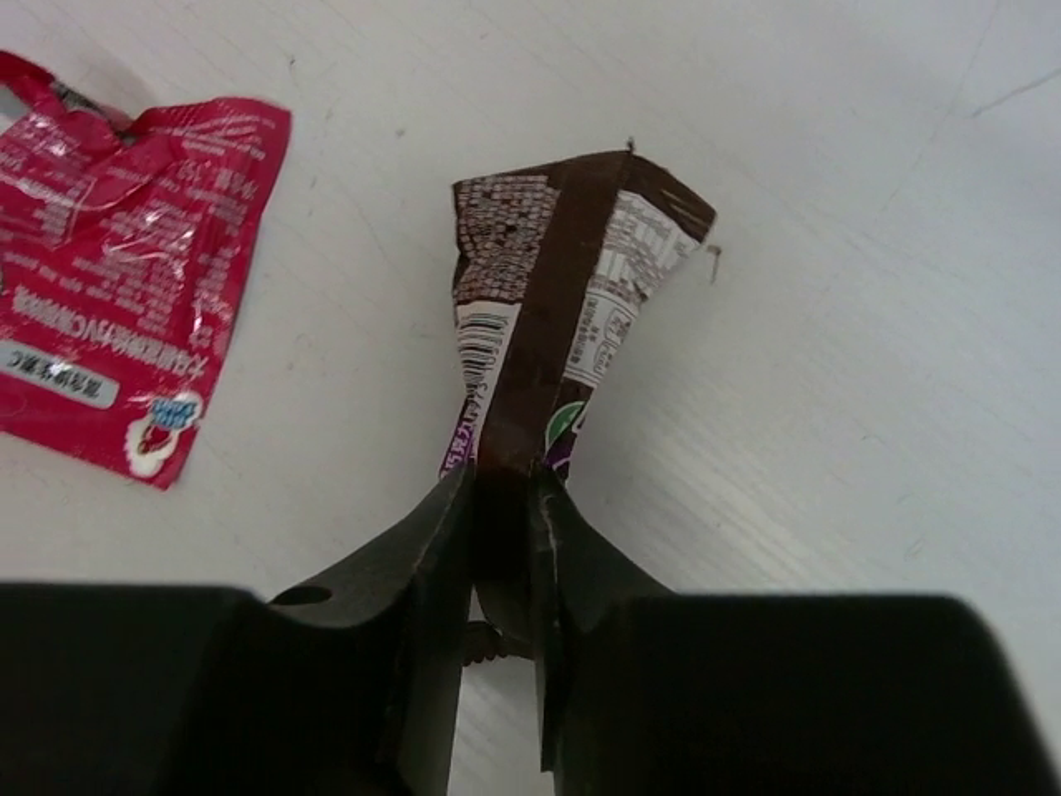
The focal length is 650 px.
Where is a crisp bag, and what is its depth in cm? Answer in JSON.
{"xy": [130, 216], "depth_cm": 16.0}
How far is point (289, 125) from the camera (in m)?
0.174
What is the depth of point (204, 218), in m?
0.163
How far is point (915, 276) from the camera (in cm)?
16.0
